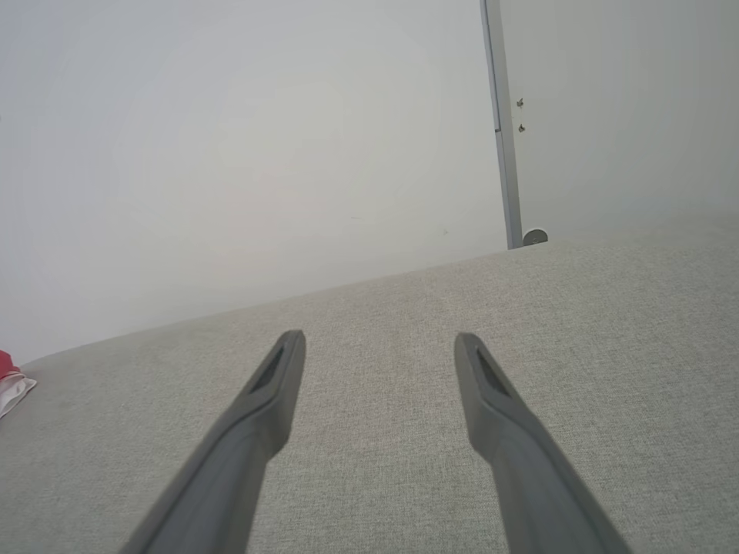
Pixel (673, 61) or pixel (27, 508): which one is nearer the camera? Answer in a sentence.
It looks like pixel (27, 508) is nearer.
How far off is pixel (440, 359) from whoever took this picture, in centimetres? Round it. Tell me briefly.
28 centimeters from the camera.
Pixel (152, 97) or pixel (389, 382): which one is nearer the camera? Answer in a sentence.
Pixel (389, 382) sits closer.
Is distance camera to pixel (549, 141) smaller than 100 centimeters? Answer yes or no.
Yes.
